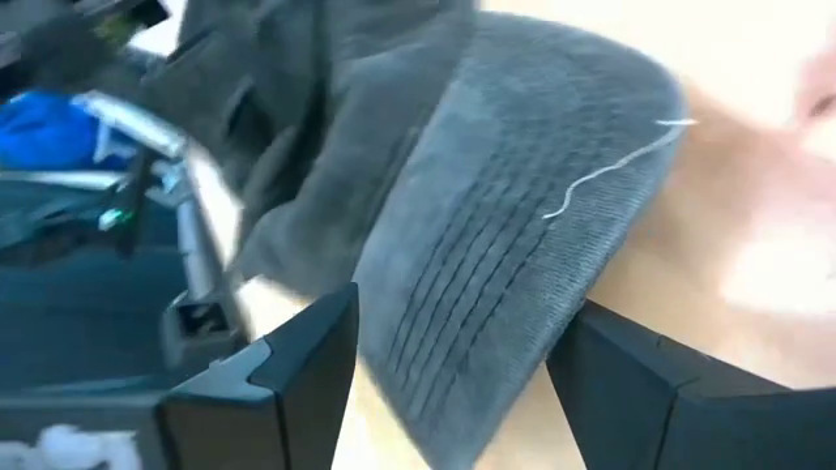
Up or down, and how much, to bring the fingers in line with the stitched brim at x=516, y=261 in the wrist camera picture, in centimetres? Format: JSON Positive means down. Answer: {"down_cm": -1.4}
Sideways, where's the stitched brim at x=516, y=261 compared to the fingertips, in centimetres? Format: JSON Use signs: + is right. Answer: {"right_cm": 1.3}
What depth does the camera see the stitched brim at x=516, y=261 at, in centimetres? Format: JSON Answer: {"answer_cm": 10.2}
